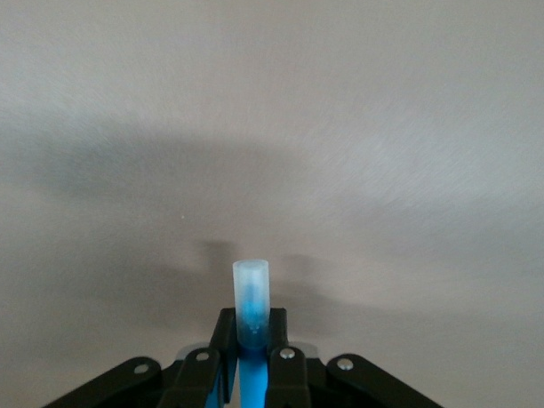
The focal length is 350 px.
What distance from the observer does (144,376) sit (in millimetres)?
106

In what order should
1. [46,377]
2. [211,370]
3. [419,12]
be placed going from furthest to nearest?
1. [46,377]
2. [419,12]
3. [211,370]

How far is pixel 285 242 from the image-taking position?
18.9cm

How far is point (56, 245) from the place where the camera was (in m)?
0.190

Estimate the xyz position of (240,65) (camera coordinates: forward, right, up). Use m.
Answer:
(0.180, -0.017, 0.073)

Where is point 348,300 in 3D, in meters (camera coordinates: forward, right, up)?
(0.192, 0.043, -0.054)

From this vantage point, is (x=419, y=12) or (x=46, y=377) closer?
(x=419, y=12)

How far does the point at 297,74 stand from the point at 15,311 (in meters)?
0.204

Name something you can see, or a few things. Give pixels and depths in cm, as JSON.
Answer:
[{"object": "blue marker", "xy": [252, 294], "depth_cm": 14.3}]

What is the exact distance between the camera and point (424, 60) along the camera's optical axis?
17.9 cm

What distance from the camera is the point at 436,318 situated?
0.633ft

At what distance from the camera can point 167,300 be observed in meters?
0.193

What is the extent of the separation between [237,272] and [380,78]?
0.407ft

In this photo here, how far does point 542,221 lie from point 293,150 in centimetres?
14.4

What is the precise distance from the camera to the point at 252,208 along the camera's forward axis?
187 millimetres

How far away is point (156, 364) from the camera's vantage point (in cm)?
11.3

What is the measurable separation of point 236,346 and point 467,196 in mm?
144
